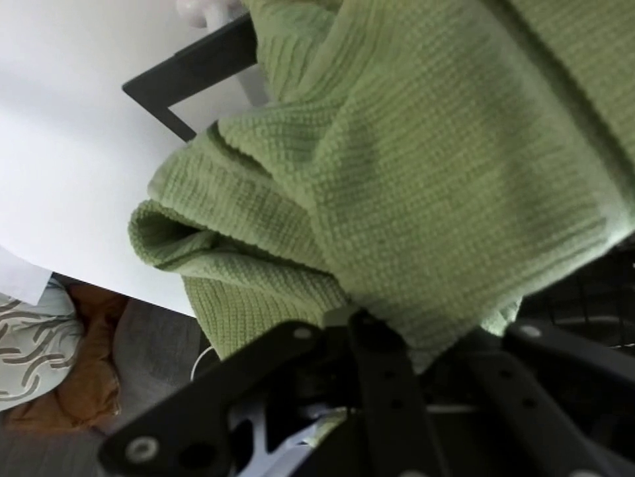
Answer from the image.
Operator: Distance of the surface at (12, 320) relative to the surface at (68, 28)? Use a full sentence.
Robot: Between the surface at (68, 28) and the surface at (12, 320), the distance is 102.7 cm.
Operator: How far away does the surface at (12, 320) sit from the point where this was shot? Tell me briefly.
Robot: The surface at (12, 320) sits 111.1 cm from the camera.
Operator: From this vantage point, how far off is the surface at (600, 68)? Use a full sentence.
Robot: In camera coordinates, the surface at (600, 68) has a depth of 10.5 cm.
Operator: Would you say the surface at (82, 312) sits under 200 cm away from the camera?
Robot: Yep
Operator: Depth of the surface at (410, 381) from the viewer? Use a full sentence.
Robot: By my estimate, the surface at (410, 381) is 9.5 cm from the camera.
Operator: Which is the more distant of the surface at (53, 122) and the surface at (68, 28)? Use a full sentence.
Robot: Comparing how far the surface at (53, 122) and the surface at (68, 28) are from the camera, the farther is the surface at (53, 122).
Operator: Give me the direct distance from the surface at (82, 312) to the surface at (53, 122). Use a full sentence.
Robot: Going straight from the surface at (82, 312) to the surface at (53, 122) covers 91.5 cm.
